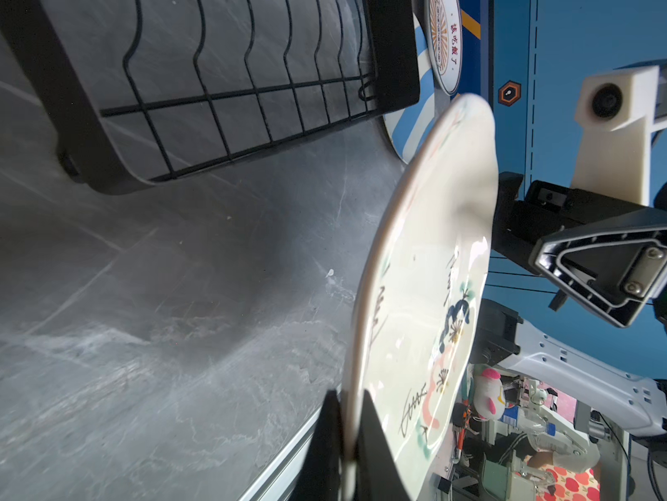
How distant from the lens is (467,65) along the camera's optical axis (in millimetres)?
606

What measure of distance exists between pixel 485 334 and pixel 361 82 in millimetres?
358

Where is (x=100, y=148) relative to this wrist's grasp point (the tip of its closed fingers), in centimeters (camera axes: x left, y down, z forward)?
(8.1, -8.1, 0.1)

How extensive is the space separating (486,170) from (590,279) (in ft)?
0.32

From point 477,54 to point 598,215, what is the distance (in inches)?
22.59

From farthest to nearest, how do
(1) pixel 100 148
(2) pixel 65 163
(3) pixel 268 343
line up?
1. (3) pixel 268 343
2. (2) pixel 65 163
3. (1) pixel 100 148

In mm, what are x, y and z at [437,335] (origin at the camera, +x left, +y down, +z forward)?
(-64, 48, 169)

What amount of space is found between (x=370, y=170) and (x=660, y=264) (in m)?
0.27

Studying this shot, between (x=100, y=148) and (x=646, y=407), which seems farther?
(x=646, y=407)

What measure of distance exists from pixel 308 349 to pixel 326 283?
2.51 inches

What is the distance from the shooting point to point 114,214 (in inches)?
6.14

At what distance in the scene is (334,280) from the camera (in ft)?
1.01

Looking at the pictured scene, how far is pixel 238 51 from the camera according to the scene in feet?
0.65

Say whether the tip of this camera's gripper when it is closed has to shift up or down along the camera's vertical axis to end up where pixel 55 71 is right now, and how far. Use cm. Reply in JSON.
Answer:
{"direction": "up", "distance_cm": 10.0}

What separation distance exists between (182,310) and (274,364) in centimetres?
9.6

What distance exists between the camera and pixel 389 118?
367mm

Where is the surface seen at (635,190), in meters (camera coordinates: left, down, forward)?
(-0.197, -0.037, 0.172)

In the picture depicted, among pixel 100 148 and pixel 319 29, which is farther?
pixel 319 29

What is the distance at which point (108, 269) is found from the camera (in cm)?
15.5

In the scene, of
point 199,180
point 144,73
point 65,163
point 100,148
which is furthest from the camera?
point 199,180

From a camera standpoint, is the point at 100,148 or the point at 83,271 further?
the point at 83,271

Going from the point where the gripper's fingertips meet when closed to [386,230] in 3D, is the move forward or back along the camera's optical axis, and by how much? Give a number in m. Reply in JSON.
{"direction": "back", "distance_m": 0.017}

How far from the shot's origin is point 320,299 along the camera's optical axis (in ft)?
0.96

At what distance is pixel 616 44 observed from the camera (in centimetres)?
46.7

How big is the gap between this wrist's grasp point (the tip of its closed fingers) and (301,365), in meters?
0.19

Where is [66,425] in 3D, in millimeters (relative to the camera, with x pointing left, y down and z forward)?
(132, 81, 148)

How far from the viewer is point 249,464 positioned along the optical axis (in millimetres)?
237
